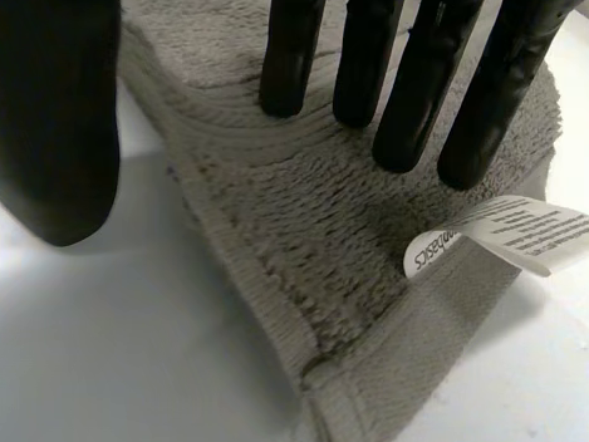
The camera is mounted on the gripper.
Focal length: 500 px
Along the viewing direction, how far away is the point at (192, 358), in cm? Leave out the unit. 10.9
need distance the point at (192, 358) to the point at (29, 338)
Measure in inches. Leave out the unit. 1.3
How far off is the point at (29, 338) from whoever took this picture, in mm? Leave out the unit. 102
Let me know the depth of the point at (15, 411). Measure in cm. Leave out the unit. 9.4
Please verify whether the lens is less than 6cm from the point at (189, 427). no
